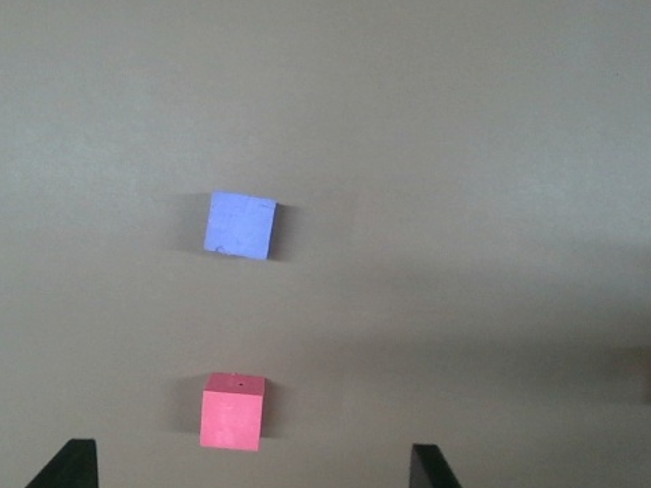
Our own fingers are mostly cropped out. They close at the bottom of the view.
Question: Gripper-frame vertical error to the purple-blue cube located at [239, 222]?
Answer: Should be 3.1 in up.

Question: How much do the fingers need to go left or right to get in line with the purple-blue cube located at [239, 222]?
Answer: Close to 1.5 in to the left.

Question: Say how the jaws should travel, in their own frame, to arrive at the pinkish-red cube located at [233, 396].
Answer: Shift 1.8 in to the left, 3.7 in down and 14.1 in forward.

